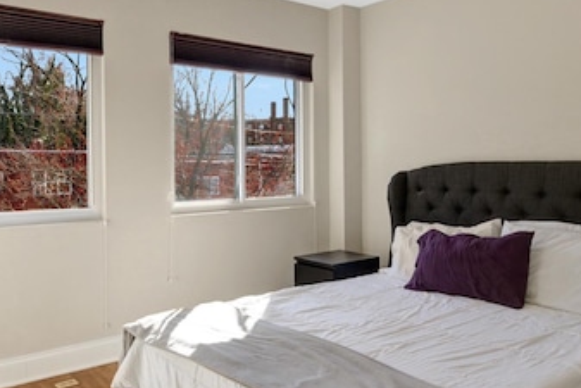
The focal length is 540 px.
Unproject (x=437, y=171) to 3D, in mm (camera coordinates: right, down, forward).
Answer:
(979, -160, 3729)

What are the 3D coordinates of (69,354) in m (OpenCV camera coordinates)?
(-1.31, 0.95, 3.15)

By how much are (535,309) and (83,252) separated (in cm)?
246

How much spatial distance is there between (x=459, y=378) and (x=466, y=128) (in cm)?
221

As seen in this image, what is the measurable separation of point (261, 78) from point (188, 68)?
2.11ft

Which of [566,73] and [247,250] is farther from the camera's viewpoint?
[247,250]

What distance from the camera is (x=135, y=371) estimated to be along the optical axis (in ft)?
7.49

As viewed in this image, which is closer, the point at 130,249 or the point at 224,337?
the point at 224,337

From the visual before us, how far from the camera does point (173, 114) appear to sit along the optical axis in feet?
11.7

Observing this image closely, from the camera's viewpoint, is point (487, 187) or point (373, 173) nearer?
point (487, 187)

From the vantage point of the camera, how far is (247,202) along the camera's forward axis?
4042mm

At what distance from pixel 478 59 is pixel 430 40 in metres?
0.41

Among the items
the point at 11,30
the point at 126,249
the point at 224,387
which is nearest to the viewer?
the point at 224,387

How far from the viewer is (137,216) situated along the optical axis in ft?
11.1

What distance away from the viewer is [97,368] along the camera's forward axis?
3227 mm

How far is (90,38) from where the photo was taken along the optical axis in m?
3.13

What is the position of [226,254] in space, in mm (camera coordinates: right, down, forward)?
(-467, 427, 3858)

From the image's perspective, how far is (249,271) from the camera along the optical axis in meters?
3.99

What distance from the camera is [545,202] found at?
319cm

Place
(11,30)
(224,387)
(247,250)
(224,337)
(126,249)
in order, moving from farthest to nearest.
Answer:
1. (247,250)
2. (126,249)
3. (11,30)
4. (224,337)
5. (224,387)

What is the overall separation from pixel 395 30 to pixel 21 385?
343 centimetres

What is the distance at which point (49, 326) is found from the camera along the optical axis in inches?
121

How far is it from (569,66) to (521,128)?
437mm
